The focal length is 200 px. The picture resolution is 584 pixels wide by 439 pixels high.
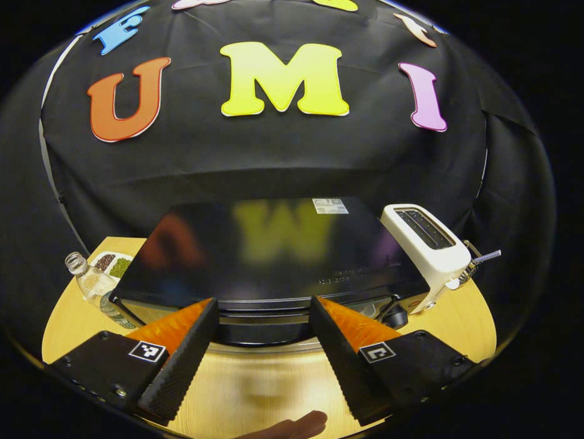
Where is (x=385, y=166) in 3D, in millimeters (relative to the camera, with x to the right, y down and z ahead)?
(274, -172, 514)

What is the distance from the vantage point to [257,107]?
40.5 centimetres

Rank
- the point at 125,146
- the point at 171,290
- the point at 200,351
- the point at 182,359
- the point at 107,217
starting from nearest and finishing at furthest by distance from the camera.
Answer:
the point at 182,359 → the point at 200,351 → the point at 171,290 → the point at 125,146 → the point at 107,217

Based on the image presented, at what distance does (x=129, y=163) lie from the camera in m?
0.402

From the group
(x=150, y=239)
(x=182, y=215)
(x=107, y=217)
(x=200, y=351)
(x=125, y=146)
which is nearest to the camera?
(x=200, y=351)

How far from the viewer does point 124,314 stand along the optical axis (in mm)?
125

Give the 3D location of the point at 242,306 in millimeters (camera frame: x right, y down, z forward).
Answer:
(-36, 75, 134)

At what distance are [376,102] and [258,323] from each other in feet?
1.944

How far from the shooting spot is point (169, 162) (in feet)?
1.418

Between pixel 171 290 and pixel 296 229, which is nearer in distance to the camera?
pixel 171 290

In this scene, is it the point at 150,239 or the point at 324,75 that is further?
the point at 324,75

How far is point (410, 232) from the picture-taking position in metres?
0.288

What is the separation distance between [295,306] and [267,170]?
41.2cm

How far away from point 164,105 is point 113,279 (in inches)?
19.85

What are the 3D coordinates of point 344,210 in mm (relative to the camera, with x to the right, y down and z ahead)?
(73, -14, 271)

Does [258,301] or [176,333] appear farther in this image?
[258,301]

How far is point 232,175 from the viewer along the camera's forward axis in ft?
1.571

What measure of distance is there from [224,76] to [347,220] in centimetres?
47.3

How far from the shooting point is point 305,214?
0.258 m

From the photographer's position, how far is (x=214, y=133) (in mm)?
422

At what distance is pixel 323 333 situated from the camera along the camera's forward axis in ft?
0.353

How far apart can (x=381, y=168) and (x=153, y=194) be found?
65.8 cm

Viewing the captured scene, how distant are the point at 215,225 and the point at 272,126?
0.337 m
